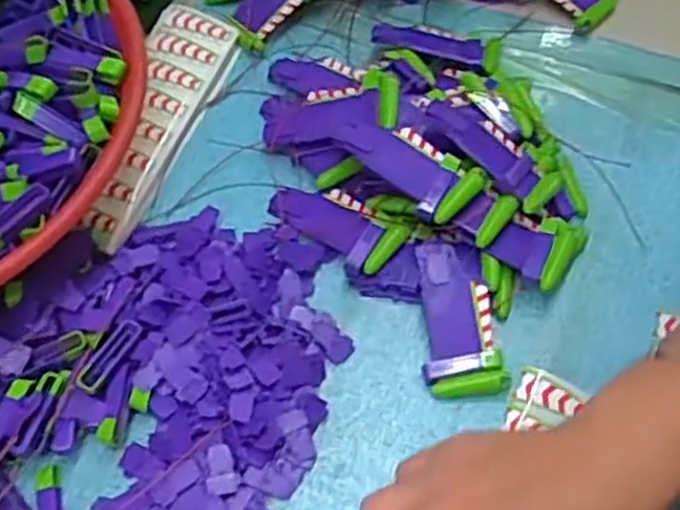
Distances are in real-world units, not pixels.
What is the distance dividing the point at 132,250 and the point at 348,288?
0.133 m

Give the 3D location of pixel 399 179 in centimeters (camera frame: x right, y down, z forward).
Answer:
(3.5, -4.5, 46.3)

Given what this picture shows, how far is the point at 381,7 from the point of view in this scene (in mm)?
581

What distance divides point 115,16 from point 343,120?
15.2 centimetres

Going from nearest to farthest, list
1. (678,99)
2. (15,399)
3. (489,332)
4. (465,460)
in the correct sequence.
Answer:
(465,460) → (15,399) → (489,332) → (678,99)

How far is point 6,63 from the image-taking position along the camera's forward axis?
0.431 meters

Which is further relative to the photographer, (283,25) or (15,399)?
(283,25)

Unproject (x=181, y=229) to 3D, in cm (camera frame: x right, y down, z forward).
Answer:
(-9.9, -1.6, 48.5)

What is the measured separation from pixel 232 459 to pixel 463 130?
23.1cm

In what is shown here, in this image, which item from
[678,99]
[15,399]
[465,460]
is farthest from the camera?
[678,99]

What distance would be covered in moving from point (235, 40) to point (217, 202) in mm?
131

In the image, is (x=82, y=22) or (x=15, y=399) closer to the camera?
(x=15, y=399)

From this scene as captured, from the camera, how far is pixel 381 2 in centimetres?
58.1

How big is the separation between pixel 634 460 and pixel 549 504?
0.042 metres

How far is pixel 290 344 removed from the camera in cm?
44.3

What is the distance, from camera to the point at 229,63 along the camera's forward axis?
555mm

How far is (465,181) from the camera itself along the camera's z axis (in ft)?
1.468

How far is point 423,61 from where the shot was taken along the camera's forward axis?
542 mm

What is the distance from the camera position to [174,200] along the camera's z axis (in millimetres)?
506

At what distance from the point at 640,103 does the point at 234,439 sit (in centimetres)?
35.9

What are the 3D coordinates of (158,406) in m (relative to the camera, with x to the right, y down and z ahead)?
(-0.100, 0.084, 0.428)

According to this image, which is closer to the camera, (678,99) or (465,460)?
(465,460)

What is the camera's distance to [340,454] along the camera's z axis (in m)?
0.423
